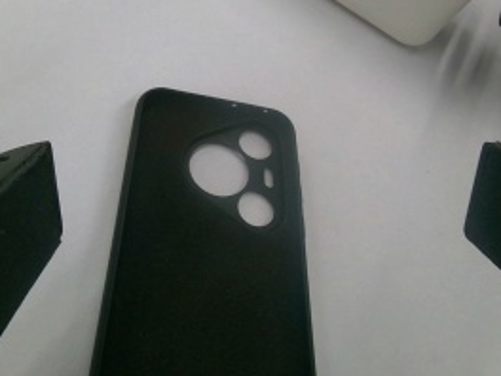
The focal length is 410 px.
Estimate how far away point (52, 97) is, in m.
0.190
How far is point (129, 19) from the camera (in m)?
0.232
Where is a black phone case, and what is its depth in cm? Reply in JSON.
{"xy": [205, 306], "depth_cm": 15.6}
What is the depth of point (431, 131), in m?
0.252
